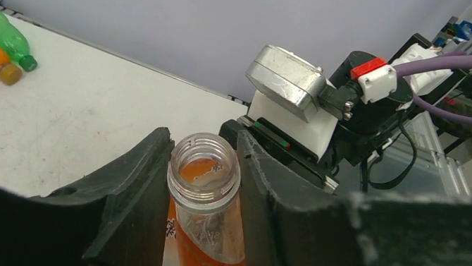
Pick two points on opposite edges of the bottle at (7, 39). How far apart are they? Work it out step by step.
Actual size: about 5.5 cm
Endpoints: (0, 47), (18, 29)
Apparent size = sqrt((18 - 0)^2 + (47 - 29)^2) = 25 px
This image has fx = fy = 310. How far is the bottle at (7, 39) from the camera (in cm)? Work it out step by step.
Distance = focal length * actual size / apparent size = 310 * 5.5 / 25 = 68.2 cm
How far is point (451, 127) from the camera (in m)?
1.218
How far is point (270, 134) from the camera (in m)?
0.212
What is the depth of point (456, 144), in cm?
126.9
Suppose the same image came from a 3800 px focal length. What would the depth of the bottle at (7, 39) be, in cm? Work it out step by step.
Distance = focal length * actual size / apparent size = 3800 * 5.5 / 25 = 836.0 cm
